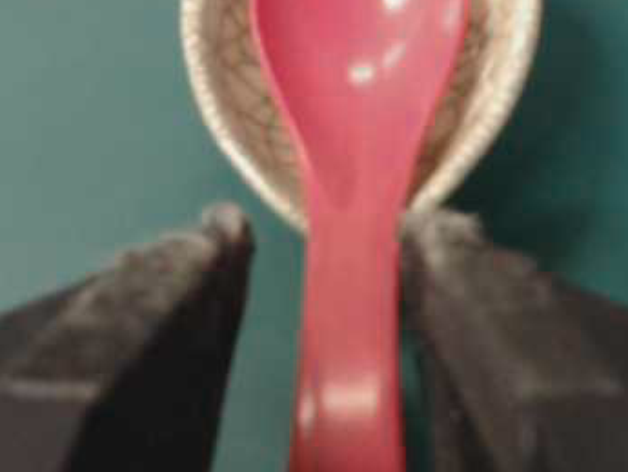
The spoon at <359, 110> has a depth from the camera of 198 millimeters.
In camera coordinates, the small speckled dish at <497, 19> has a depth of 207 millimeters.
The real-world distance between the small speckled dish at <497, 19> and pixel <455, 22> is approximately 9 millimeters.
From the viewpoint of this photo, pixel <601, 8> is 235 millimeters away.
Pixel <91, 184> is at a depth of 222 millimeters.
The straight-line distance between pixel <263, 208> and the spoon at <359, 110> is 29 millimeters.
